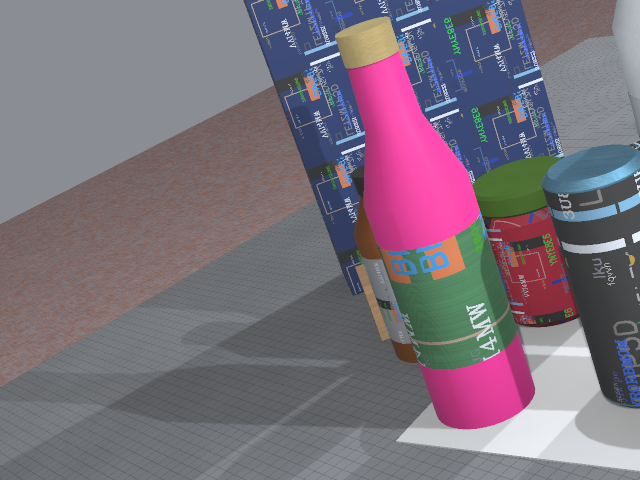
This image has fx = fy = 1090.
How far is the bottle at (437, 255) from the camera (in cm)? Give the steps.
Physical size ≈ 23.4 cm
Endpoints: (360, 23), (494, 424)
Apparent size = √((494 - 360)² + (424 - 23)²) = 423 px
Distance from the camera = focal length · physical size / apparent size = 1090 · 23.4 / 423 = 60.3 cm
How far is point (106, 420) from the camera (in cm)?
79.8
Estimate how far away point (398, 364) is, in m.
0.724
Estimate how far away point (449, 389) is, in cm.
61.3
